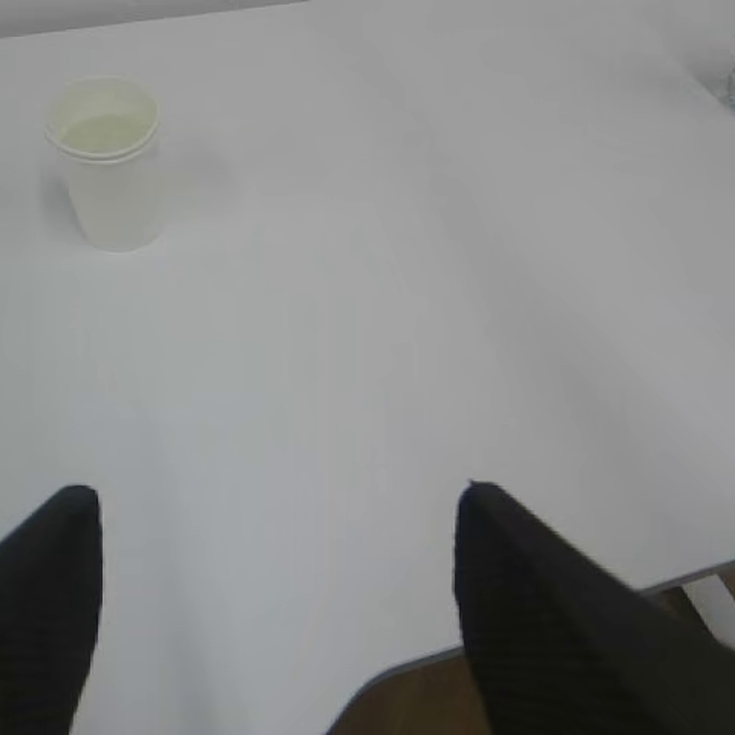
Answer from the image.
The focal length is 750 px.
<question>If an object at the centre and the cup were listed from right to left, would the cup be listed after or before the centre object?</question>
<answer>after</answer>
<question>Suppose the cup gets flicked horizontally so it leaves the picture as soon as possible. Does it go right or left?</question>
<answer>left</answer>
